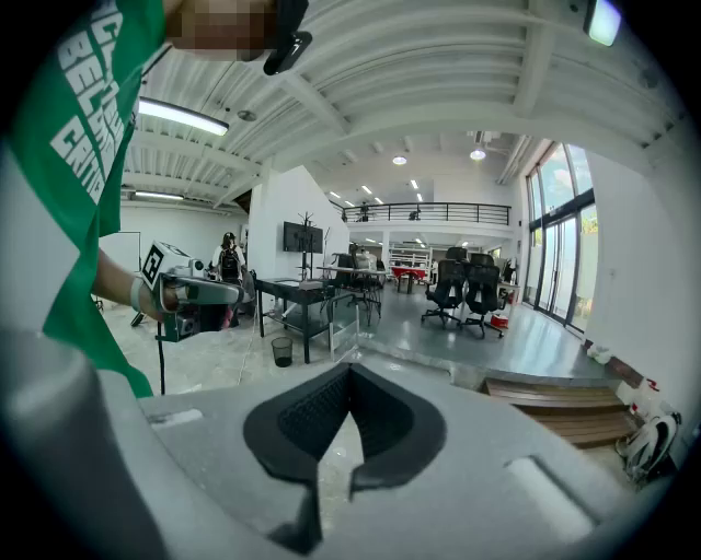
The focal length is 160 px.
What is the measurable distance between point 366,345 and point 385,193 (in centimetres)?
763.3

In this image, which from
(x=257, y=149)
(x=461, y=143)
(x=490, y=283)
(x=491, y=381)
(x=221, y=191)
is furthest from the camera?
(x=461, y=143)

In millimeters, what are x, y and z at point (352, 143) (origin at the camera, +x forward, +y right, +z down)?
(1678, -11, -1673)

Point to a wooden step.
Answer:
(560, 398)

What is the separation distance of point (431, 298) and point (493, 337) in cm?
109.7

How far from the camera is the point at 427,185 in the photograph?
642.1 cm

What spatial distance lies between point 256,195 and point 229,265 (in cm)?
162.9

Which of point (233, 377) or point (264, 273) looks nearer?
point (233, 377)

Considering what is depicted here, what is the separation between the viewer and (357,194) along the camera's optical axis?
26.399 ft

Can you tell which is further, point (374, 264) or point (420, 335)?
point (374, 264)

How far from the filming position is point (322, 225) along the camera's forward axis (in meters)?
4.69

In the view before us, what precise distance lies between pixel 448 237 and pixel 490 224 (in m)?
1.88

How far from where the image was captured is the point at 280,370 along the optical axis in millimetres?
1555

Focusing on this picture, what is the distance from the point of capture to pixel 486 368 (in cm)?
122.0

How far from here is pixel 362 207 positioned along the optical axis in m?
7.83

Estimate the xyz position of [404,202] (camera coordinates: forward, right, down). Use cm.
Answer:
(705.2, 238.3, -361.3)

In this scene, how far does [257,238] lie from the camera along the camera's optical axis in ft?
8.50

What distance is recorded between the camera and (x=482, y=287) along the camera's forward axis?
6.159 ft
